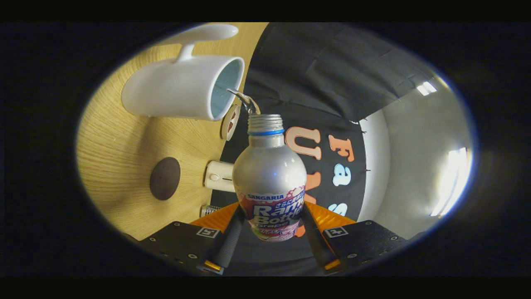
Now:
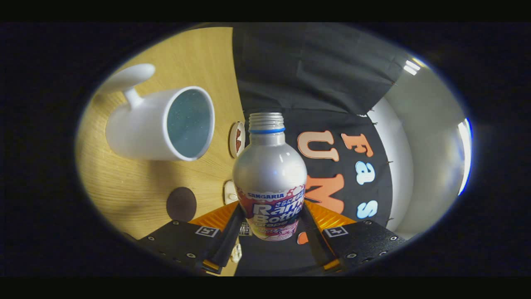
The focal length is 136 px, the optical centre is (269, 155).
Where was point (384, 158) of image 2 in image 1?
[363, 165]
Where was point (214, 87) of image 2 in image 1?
hidden
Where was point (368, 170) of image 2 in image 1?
[345, 174]
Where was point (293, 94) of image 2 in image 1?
[294, 88]
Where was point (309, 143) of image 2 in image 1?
[296, 138]
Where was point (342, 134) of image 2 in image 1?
[330, 136]
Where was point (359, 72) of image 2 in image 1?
[365, 83]
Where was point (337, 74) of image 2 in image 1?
[344, 79]
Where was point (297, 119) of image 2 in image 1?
[290, 113]
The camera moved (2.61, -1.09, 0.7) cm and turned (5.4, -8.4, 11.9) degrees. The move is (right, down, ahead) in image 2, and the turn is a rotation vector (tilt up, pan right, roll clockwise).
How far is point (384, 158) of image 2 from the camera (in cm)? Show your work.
In image 1: (363, 165)
Lens distortion: too large to triangulate
Depth: about 79.1 cm
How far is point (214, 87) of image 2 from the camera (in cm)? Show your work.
In image 1: hidden, so can't triangulate
Depth: about 32.1 cm
